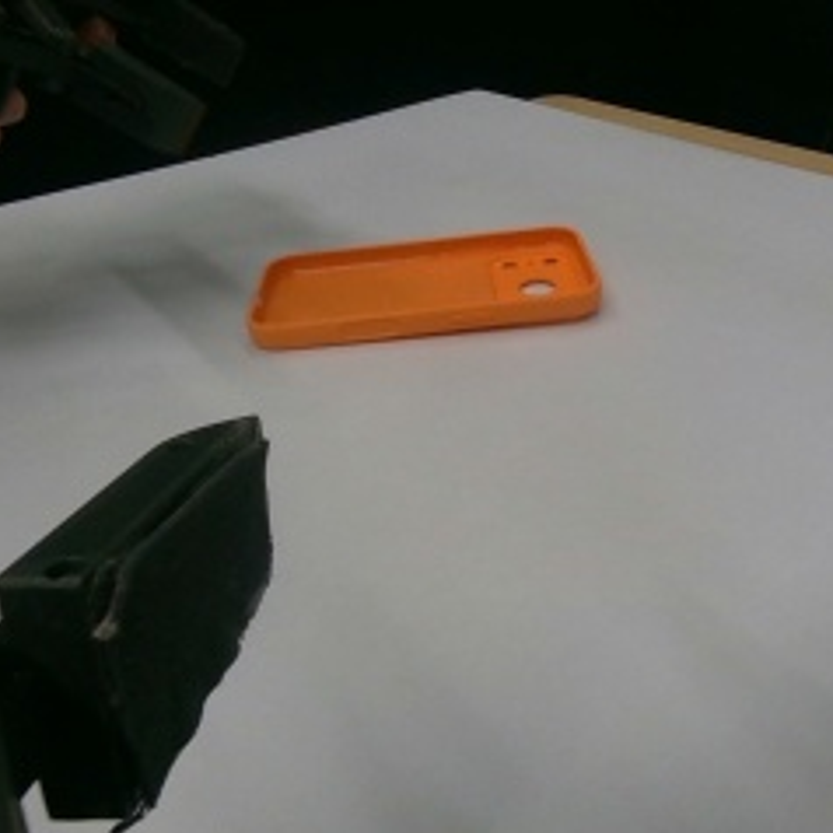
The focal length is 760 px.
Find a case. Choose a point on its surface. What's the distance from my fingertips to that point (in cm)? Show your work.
Where the fingertips would meet: pixel (563, 463), depth ≈ 11.2 cm
Case: pixel (421, 285), depth ≈ 36.2 cm
Ahead = object depth - fingertip depth = 36.2 - 11.2 = 25.0 cm
Right of the fingertips ≈ -4.7 cm
Down from the fingertips ≈ -7.0 cm
Distance = √(ahead² + right² + down²) = √(25.0² + (-4.7)² + (-7.0)²) = 26.4 cm
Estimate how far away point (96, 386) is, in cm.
30.9
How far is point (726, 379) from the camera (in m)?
0.288
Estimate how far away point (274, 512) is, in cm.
24.3
